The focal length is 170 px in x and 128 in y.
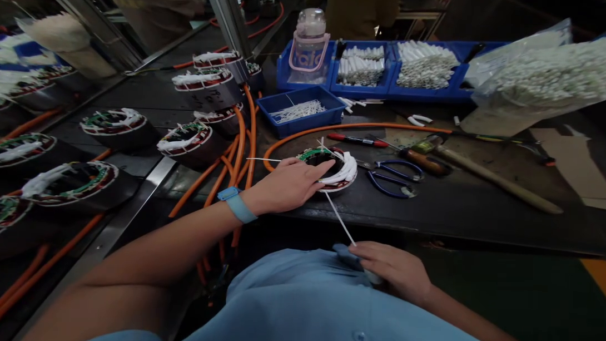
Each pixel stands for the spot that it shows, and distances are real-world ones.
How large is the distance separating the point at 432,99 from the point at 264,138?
0.470 metres

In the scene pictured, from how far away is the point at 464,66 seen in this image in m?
0.432

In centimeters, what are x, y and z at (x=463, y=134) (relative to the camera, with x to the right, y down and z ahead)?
(39.5, -11.7, 44.4)

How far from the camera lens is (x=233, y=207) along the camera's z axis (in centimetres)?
22.5

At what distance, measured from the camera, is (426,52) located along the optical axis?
1.413 feet

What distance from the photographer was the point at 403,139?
0.439m

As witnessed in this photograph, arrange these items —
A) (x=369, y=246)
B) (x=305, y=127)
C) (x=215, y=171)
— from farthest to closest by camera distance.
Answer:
1. (x=305, y=127)
2. (x=215, y=171)
3. (x=369, y=246)

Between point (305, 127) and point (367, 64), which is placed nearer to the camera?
point (305, 127)

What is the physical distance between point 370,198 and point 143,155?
572 mm

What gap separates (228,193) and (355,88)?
1.631ft

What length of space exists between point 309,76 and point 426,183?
511 mm

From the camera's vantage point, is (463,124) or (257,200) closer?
(257,200)

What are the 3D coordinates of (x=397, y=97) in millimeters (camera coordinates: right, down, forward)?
(263, -272, 495)

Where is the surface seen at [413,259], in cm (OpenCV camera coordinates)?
(13.8, 14.8, 22.5)

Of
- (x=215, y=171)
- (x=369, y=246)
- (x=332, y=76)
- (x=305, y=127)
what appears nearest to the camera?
(x=369, y=246)

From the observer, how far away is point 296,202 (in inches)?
9.72

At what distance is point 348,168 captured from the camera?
0.298 m

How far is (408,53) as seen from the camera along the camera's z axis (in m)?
0.461

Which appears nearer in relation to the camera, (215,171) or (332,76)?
(215,171)

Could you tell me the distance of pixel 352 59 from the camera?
0.502 m

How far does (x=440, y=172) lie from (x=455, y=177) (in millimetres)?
41

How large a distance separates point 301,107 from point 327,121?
4.26 inches

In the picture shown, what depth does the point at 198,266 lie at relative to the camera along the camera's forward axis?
37.1 cm
